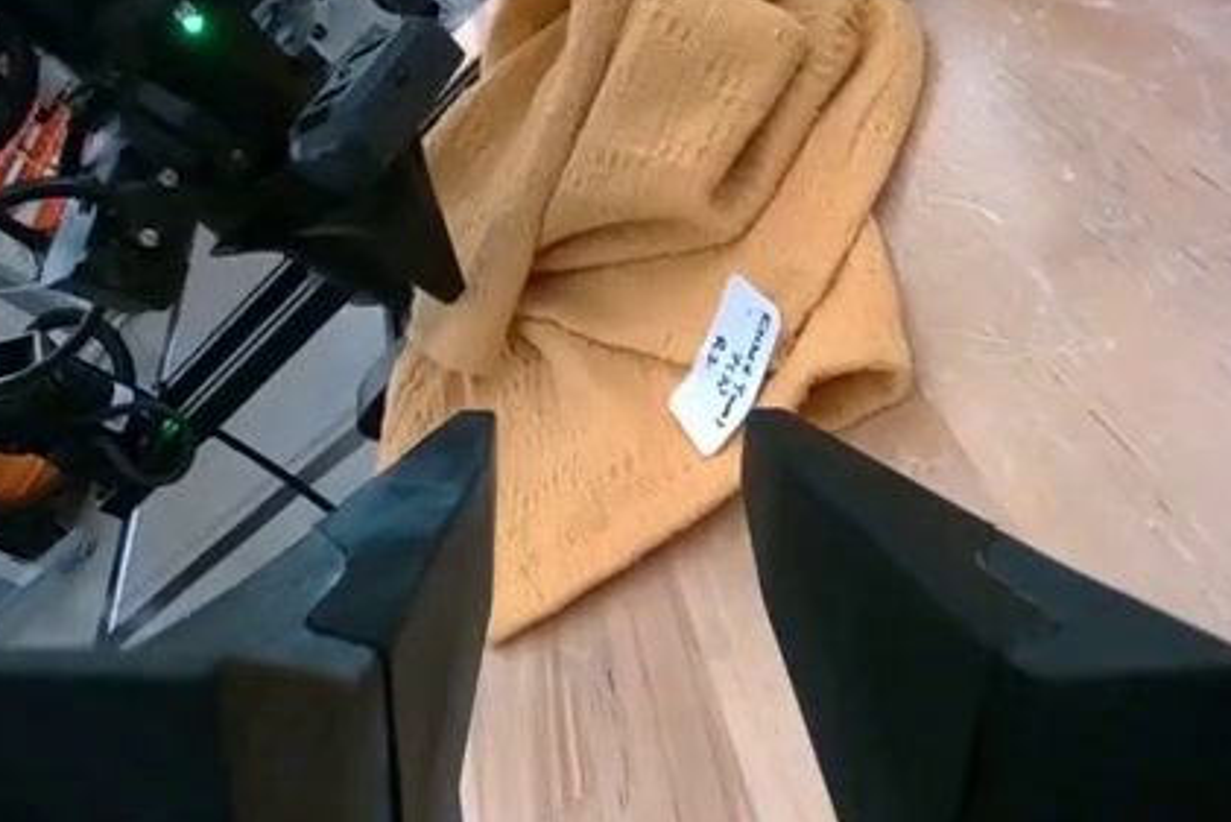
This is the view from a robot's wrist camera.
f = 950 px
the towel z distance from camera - 314mm.
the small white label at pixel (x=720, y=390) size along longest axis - 47mm.
